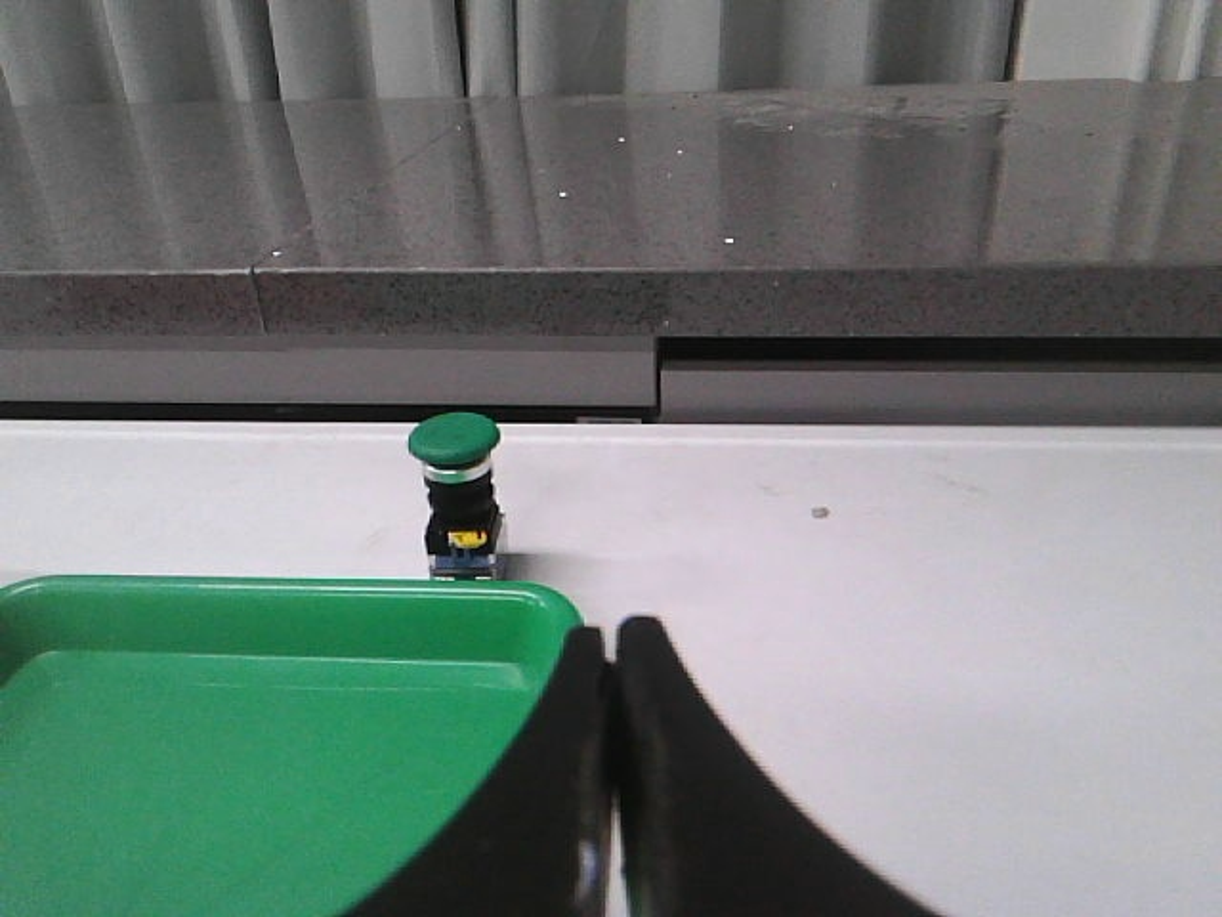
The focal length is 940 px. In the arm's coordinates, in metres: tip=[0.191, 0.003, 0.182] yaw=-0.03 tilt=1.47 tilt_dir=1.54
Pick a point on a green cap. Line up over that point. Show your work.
Green cap: pixel (451, 440)
Where the gripper would land: below the picture
Gap right in the picture: about -0.072 m
Gap up in the picture: about 0.258 m
Picture right, in the arm's axes = (cos(yaw), sin(yaw)) = (cos(-0.03), sin(-0.03)) = (1.000, -0.030)
Picture up, in the arm's axes = (-sin(yaw), cos(yaw)) = (0.030, 1.000)
Move = gap right * picture right + gap up * picture up = -0.072 * (1.000, -0.030) + 0.258 * (0.030, 1.000) = (-0.064, 0.260) m
New position = tip + move = (0.191, 0.003) + (-0.064, 0.260) = (0.127, 0.263) m
Distance to move = sqrt((-0.064)^2 + 0.260^2) = 0.268 m
Lined up to begin with (within 0.02 m)? 0.268 >= 0.02, so no
